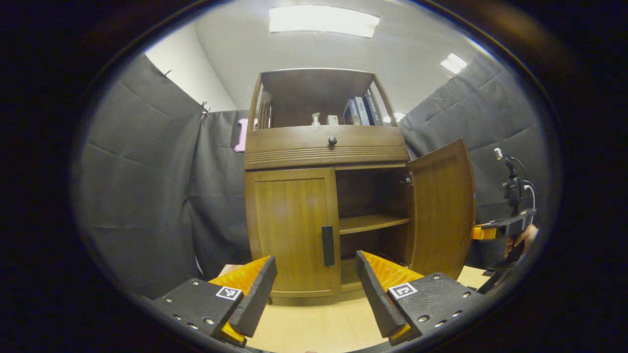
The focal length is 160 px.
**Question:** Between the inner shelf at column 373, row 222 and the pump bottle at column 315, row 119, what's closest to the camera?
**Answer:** the inner shelf

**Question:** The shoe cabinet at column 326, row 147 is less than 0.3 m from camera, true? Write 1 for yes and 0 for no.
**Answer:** 0

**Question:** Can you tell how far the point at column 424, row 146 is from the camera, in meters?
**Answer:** about 1.084 m

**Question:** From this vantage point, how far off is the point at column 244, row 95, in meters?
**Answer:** about 2.445 m

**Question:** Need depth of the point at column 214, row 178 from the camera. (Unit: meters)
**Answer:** about 0.996 m

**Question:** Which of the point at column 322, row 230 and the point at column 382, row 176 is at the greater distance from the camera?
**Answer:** the point at column 382, row 176

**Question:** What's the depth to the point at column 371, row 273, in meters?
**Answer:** about 0.099 m

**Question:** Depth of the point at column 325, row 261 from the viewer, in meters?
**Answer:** about 0.435 m

